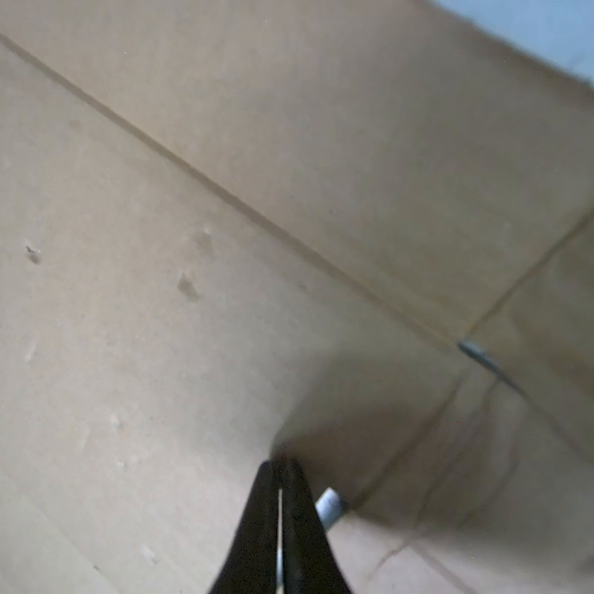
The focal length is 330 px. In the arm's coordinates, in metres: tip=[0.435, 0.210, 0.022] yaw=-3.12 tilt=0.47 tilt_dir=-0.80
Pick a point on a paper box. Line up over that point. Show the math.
Paper box: at (110, 318)
Where the gripper would land: (285, 461)
Error right in the picture ~ -0.062 m
Error up in the picture ~ 0.038 m
Picture right, in the arm's axes = (cos(yaw), sin(yaw)) = (cos(-3.12), sin(-3.12)) = (-1.000, -0.022)
Picture up, in the arm's axes = (-sin(yaw), cos(yaw)) = (0.022, -1.000)
Move = error right * picture right + error up * picture up = -0.062 * (-1.000, -0.022) + 0.038 * (0.022, -1.000) = (0.063, -0.037) m
Target = tip + move = (0.435, 0.210) + (0.063, -0.037) = (0.498, 0.173) m
Distance to move = sqrt(0.063**2 + (-0.037)**2) = 0.073 m
Lined up already (within 0.02 m)? 0.073 >= 0.02, so no
